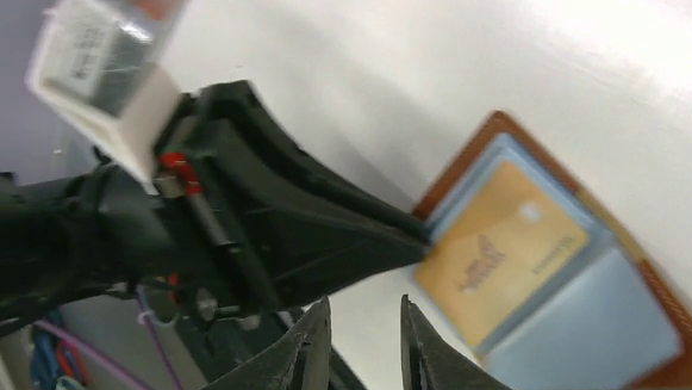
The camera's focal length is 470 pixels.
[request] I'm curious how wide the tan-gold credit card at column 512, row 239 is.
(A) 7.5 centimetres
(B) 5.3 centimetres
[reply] B
